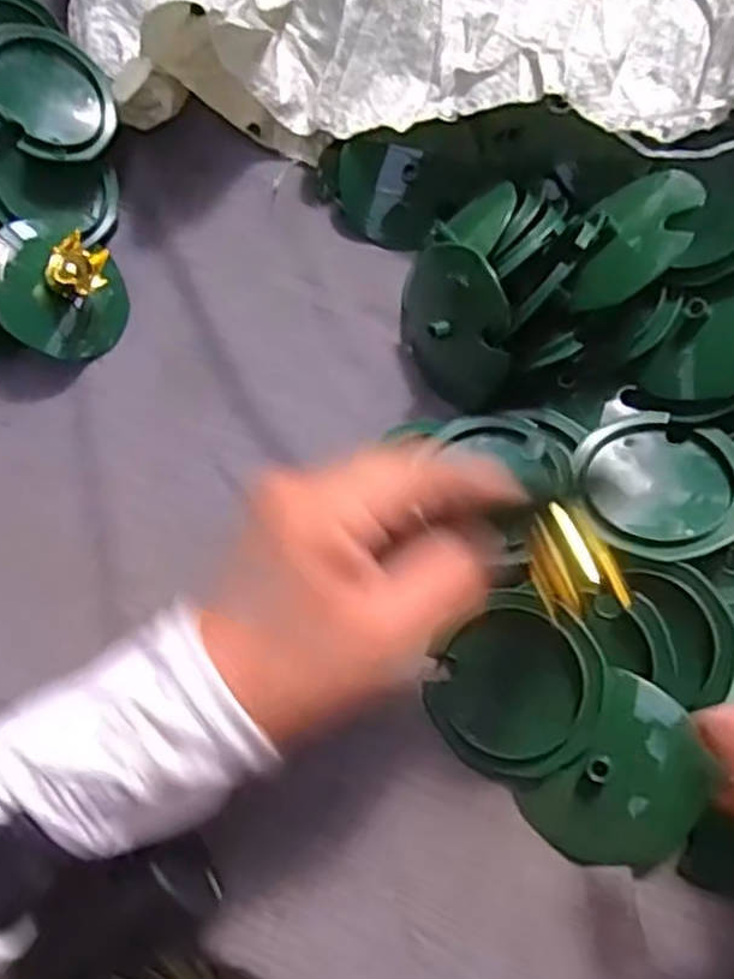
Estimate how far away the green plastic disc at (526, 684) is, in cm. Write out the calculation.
Edges: (571, 619), (471, 767)
True size ≈ 7.5 cm
Size in pixels = √((571 - 471)² + (767 - 619)²) = 179 px
Focal length ≈ 800 px
Distance = focal length × true size / size in pixels = 800 × 7.5 / 179 = 33.5 cm
